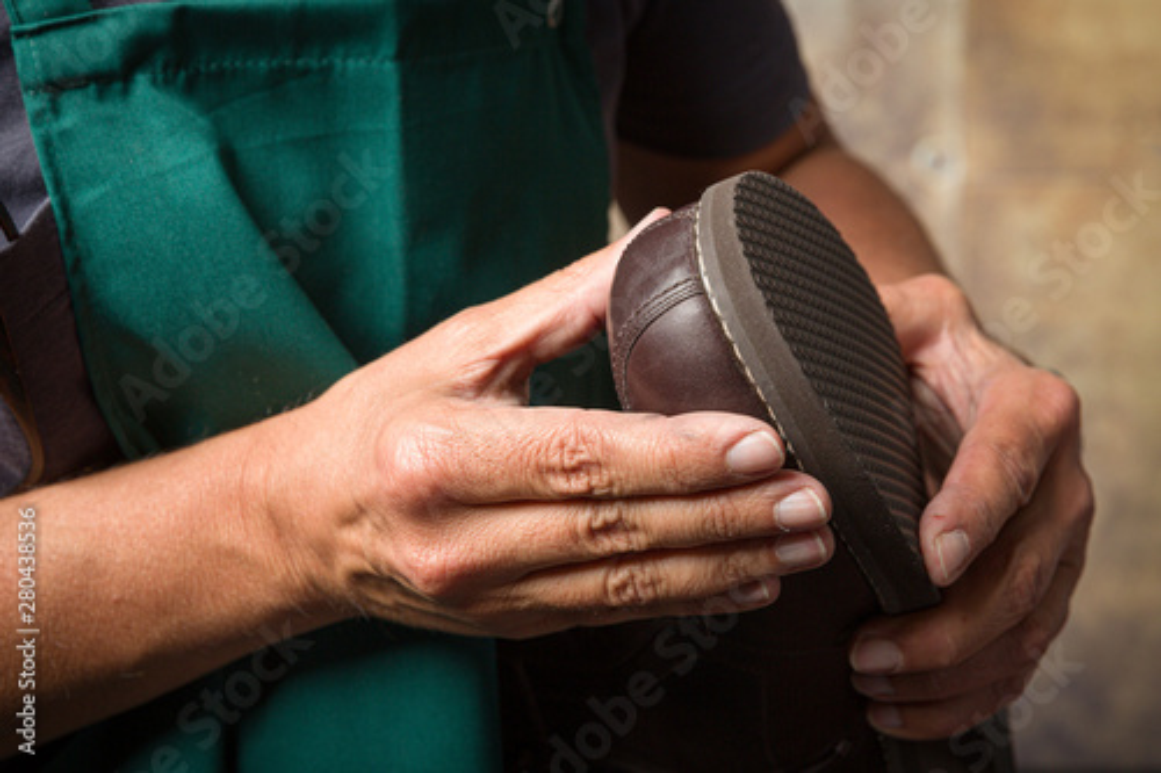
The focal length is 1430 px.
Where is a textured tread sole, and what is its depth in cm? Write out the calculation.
Position in the image: (818, 367)
Opposite edges: (739, 177), (925, 604)
Size in the image = √((925 − 739)² + (604 − 177)²) = 466 px
True size ≈ 14.7 cm
Depth = focal length × true size ÷ size in the image = 1430 × 14.7 ÷ 466 = 45.1 cm
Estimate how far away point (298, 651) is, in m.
0.549
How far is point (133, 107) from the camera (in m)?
0.501
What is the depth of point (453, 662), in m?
0.548
